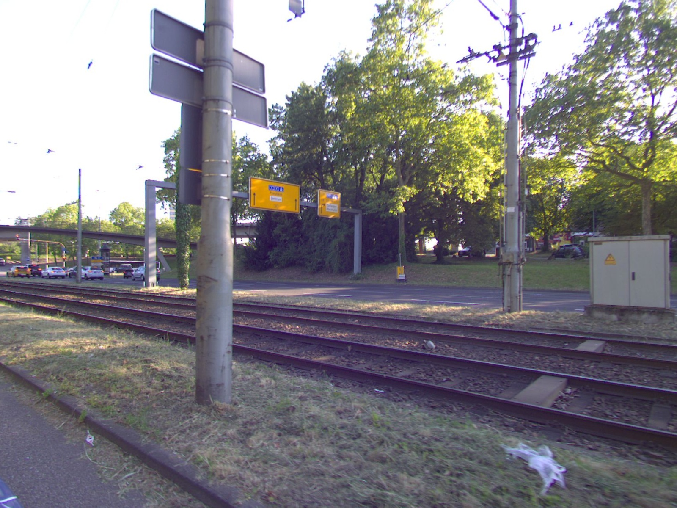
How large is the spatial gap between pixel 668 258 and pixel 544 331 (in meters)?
2.74

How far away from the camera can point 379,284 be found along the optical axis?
106 ft

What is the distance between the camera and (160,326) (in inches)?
411

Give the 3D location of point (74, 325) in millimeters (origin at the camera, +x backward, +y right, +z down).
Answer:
(-9914, -6456, 1694)

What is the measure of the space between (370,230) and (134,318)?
27.4 m

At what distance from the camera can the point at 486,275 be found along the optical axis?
31.2m

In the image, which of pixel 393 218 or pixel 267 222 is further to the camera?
pixel 267 222

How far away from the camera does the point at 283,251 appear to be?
4651 cm

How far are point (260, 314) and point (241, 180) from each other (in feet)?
130

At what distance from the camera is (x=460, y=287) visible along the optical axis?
28243mm

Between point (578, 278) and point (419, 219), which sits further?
point (419, 219)

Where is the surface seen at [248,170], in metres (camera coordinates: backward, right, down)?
(-42.86, -9.32, -8.38)

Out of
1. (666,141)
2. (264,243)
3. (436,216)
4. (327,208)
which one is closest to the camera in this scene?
(666,141)

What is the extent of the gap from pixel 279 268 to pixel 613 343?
37.9 metres

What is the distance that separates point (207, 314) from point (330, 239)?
2862cm

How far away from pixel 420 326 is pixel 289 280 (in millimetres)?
31241

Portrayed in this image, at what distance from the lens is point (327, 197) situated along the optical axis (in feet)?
107

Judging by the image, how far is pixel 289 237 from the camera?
1749 inches

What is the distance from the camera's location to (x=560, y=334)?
9.03 metres

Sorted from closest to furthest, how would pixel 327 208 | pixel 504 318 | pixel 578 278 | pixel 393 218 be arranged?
1. pixel 504 318
2. pixel 578 278
3. pixel 327 208
4. pixel 393 218

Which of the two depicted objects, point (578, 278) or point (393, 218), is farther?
point (393, 218)

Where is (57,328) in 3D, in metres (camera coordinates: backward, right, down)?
(-8.34, -5.81, 1.50)

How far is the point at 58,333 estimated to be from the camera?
25.1ft
